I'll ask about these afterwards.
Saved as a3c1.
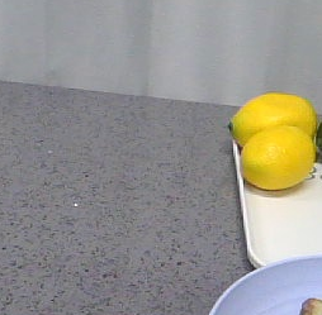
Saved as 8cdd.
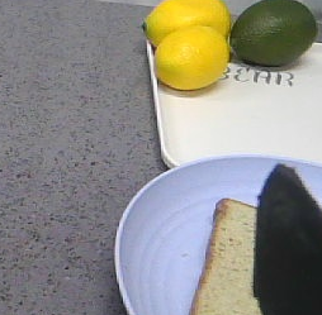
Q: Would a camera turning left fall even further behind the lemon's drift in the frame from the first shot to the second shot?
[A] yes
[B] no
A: [B]
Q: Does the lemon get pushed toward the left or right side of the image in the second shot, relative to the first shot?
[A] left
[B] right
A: [A]
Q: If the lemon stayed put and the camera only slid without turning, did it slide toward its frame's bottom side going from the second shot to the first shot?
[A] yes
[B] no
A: [B]
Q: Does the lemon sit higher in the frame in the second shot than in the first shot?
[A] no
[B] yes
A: [B]
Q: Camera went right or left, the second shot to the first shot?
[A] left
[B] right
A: [A]
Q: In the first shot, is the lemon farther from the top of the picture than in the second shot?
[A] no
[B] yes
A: [B]
